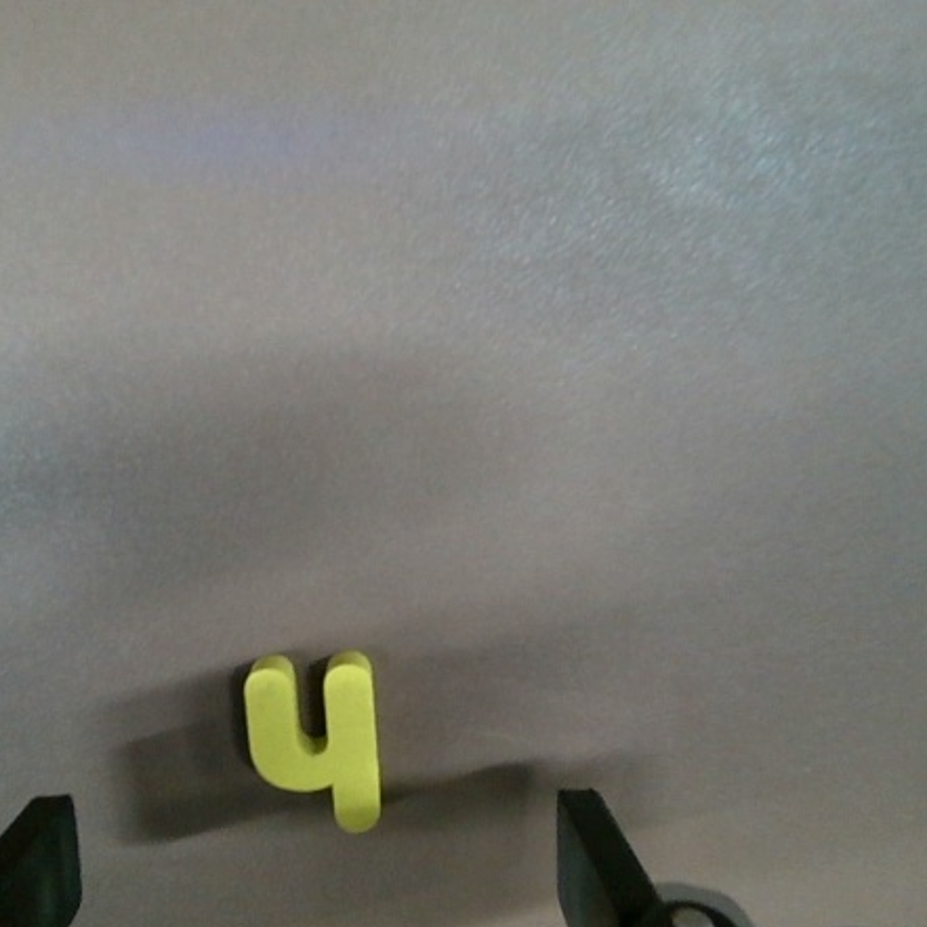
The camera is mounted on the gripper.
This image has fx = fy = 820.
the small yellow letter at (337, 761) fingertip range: 2.1 centimetres.
